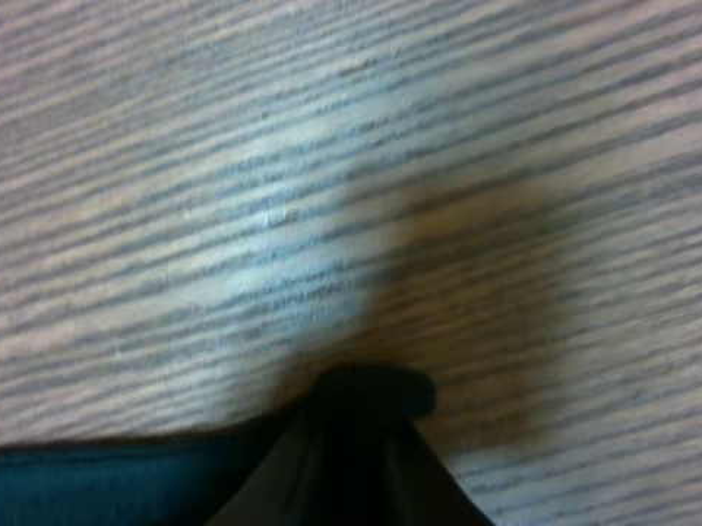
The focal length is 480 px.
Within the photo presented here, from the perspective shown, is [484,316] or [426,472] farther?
[484,316]

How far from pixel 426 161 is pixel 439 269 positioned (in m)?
0.022

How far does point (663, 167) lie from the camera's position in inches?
3.51

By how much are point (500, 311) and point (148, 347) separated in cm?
7.4

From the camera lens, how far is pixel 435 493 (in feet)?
0.198

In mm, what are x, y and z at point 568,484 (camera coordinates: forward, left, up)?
(96, -44, -45)

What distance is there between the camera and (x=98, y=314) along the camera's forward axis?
0.335ft

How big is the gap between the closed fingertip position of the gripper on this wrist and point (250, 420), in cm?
2.2

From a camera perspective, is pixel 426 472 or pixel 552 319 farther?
pixel 552 319

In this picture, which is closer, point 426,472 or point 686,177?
point 426,472

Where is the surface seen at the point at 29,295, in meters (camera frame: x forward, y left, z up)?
(0.103, 0.070, -0.007)

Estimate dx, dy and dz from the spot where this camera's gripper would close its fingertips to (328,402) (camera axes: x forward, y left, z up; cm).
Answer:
(0.3, 0.4, 0.6)

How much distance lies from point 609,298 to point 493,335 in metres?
0.023

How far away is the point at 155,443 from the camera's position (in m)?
0.104

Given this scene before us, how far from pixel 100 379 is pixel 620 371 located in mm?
109

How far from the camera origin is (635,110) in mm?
89

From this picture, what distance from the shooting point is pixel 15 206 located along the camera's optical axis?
102 millimetres

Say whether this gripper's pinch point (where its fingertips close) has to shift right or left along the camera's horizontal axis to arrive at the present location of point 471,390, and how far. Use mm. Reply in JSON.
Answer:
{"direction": "right", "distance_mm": 25}

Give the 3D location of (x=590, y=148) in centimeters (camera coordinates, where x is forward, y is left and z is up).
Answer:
(9.0, -4.6, 2.2)

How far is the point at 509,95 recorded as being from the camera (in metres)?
0.091

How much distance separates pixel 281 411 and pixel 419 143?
0.203ft

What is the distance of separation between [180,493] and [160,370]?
27 mm

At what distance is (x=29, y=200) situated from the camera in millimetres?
101

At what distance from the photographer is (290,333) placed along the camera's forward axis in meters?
0.099
